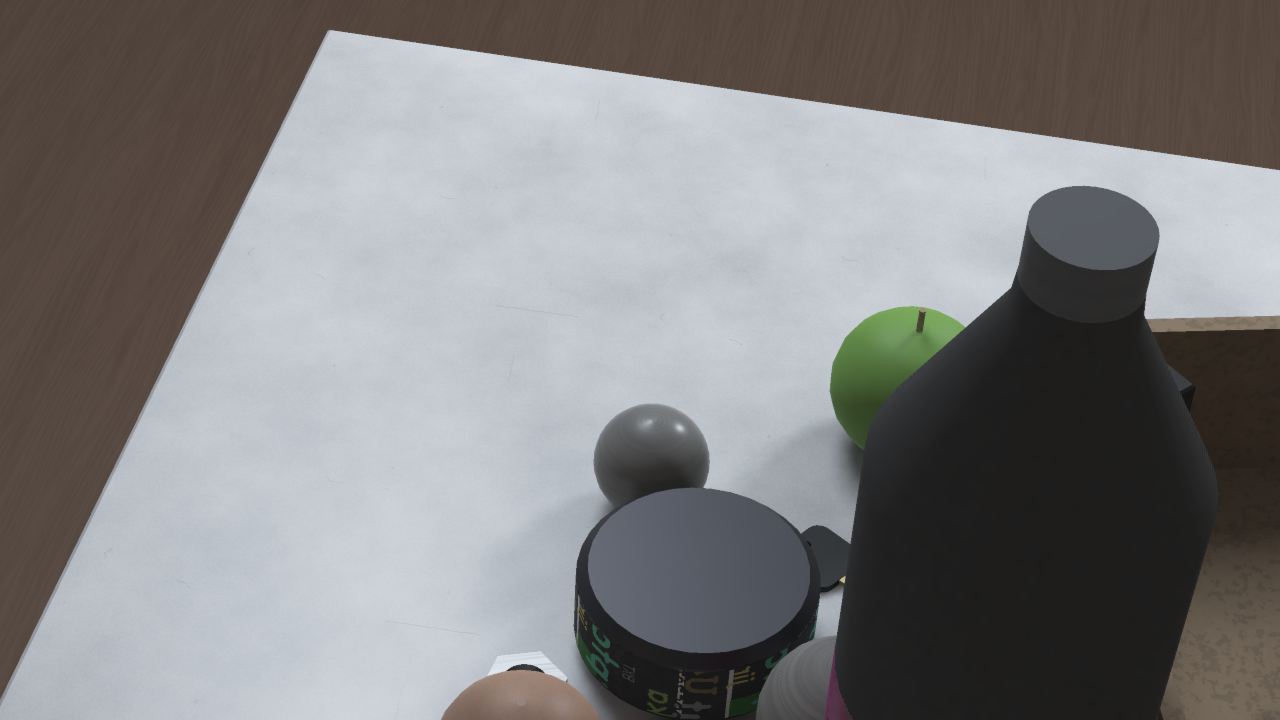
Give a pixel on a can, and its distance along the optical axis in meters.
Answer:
(693, 601), 0.843 meters

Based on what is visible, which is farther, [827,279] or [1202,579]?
[827,279]

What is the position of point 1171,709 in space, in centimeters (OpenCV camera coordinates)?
(16.4, 10.8, 76.5)

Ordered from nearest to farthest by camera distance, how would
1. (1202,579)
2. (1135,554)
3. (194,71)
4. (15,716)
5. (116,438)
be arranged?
1. (1135,554)
2. (15,716)
3. (1202,579)
4. (116,438)
5. (194,71)

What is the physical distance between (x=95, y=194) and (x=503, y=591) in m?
1.189

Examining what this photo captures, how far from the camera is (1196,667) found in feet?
2.864

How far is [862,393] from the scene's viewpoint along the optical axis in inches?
36.00

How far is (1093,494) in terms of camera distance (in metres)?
0.578

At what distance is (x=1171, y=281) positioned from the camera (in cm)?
103.1

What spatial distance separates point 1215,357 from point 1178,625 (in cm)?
30.4

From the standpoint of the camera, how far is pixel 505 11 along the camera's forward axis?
7.229 feet

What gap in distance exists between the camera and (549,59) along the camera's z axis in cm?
215.3

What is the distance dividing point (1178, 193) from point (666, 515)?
32.8 centimetres

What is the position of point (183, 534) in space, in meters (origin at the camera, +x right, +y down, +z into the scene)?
(-0.167, 0.064, 0.903)

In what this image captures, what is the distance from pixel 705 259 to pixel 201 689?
0.296 m

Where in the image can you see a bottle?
(1031, 499)

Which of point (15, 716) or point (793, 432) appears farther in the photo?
point (793, 432)

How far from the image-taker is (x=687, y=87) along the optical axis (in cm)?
111.6

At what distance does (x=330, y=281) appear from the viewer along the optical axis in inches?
39.70
